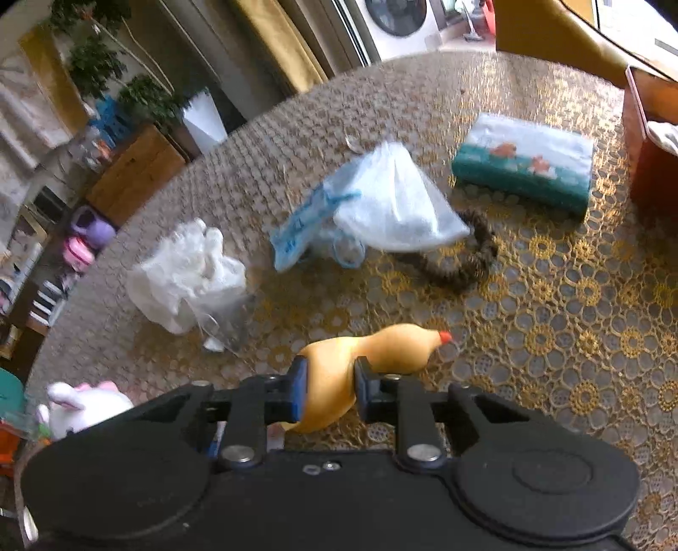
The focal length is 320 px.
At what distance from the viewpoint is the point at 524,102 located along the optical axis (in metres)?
0.26

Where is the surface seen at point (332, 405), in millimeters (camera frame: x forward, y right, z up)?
(133, 0, -51)

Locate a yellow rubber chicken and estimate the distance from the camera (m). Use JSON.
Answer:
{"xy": [339, 373], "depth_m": 0.136}

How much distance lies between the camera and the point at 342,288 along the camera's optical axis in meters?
0.23

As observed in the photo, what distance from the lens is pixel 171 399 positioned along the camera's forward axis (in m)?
0.08

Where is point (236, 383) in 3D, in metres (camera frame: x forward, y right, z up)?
(0.229, -0.074, -0.073)

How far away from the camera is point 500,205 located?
213 mm

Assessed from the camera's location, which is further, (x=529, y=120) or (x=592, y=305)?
(x=529, y=120)

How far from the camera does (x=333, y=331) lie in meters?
0.22

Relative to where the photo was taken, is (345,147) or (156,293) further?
(345,147)

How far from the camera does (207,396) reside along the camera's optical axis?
84mm

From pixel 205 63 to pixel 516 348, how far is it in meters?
1.76

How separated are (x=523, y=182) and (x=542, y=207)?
0.03 metres

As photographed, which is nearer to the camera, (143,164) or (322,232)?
(322,232)

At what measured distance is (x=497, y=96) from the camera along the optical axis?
28.3 centimetres

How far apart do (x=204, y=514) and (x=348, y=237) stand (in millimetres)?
192

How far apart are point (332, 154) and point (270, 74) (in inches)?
55.28

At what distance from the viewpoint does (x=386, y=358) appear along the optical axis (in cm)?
15.0
